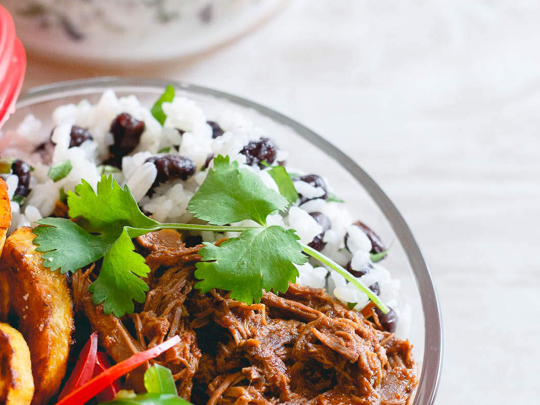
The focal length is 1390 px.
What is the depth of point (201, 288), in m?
0.358
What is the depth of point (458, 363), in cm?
45.9
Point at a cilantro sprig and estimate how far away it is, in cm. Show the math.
Pixel: (215, 264)
Endpoints: (34, 239), (366, 287)
Size in pixels = sqrt((366 - 34)**2 + (287 - 239)**2) = 335 px
Physical size ~ 8.9 cm
Depth = focal length * physical size / size in pixels = 1390 * 8.9 / 335 = 36.9 cm
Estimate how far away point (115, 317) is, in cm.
35.7
